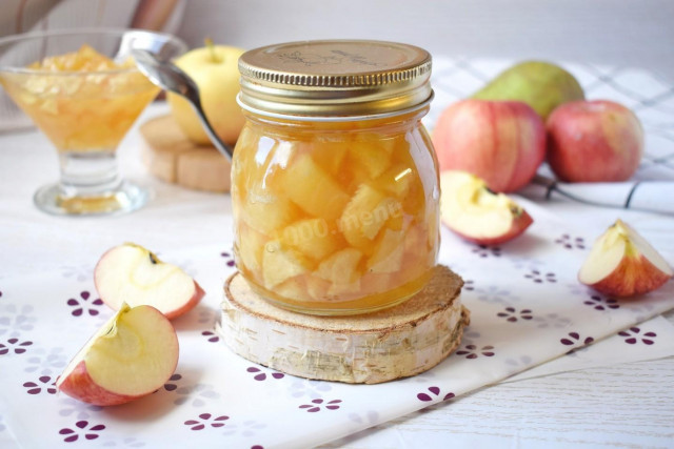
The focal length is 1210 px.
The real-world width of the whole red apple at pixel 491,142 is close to 62 millimetres.
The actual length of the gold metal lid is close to 69 millimetres.
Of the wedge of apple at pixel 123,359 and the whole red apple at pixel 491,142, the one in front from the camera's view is the wedge of apple.
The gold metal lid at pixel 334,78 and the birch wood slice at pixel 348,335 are 98 millimetres apart.
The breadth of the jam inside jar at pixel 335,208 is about 80 millimetres.
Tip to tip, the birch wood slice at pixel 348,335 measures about 93 millimetres.
